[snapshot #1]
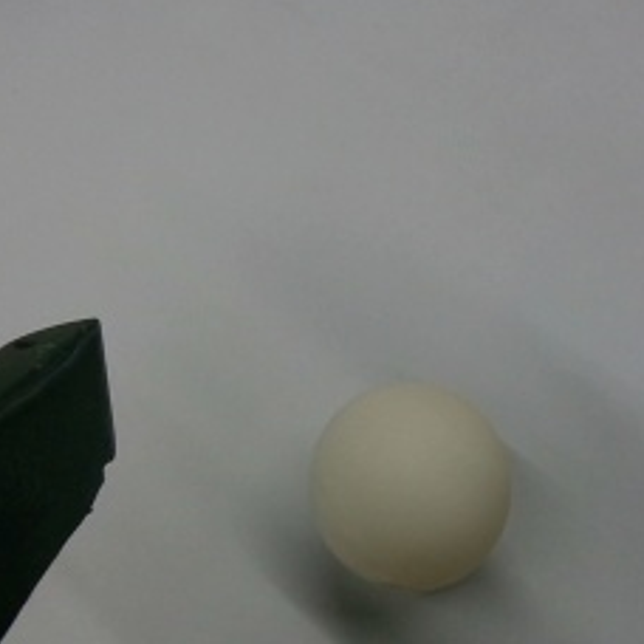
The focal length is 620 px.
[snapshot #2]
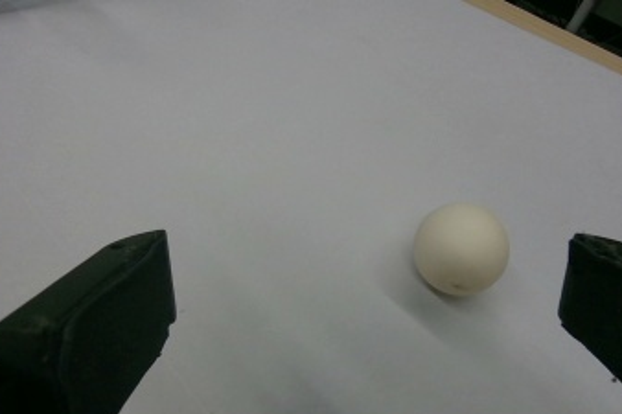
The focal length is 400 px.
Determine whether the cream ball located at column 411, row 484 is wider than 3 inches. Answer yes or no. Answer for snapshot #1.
no
